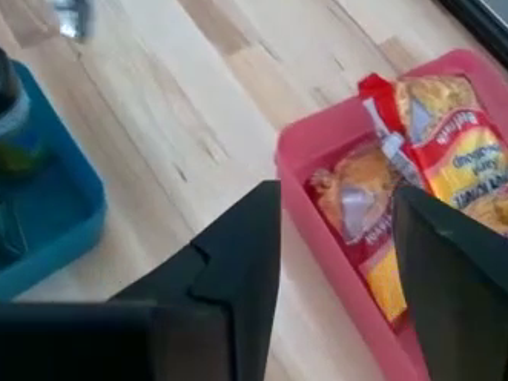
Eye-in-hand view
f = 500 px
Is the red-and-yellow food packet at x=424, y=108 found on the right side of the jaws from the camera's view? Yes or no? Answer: Yes
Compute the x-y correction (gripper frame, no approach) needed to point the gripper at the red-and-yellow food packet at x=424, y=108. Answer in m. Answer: Right 0.075 meters; down 0.053 meters
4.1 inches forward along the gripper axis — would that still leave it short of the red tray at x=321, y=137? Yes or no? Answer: Yes
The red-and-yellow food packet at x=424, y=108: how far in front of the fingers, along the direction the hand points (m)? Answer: 0.211 meters
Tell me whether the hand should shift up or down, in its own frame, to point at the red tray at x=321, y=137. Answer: Down
